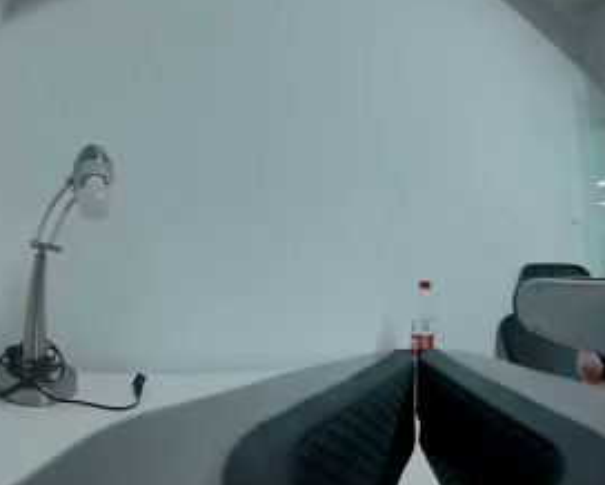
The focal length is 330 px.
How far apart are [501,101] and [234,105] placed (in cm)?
111.3

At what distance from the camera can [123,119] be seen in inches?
28.81

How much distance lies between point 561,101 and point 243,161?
1759 millimetres

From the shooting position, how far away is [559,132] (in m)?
1.355

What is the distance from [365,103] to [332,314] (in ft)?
2.028

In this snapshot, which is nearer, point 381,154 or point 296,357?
point 296,357

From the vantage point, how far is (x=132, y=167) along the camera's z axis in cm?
74.4

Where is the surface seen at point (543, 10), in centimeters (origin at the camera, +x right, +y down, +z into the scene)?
(163.7, -167.5, 161.3)

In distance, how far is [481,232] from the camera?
1112 mm

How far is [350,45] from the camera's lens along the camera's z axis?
3.017ft

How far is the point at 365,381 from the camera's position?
9.1cm

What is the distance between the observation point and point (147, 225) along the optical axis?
759 mm

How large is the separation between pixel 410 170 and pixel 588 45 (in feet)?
8.275

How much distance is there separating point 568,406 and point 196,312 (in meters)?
0.804

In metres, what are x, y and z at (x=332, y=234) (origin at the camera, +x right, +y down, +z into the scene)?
(0.078, -0.020, 0.906)

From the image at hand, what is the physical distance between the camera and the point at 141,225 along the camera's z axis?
29.69 inches

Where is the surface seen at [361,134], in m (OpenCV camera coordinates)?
(0.162, -0.313, 0.936)

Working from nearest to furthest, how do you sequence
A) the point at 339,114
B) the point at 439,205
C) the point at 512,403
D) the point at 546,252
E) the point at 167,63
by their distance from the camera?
the point at 512,403, the point at 167,63, the point at 339,114, the point at 439,205, the point at 546,252

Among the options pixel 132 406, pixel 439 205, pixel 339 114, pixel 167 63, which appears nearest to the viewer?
pixel 132 406

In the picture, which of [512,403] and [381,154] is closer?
[512,403]

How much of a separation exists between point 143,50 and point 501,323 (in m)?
1.449

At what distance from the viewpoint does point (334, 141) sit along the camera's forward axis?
90.7cm

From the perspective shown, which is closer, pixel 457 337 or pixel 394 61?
pixel 394 61
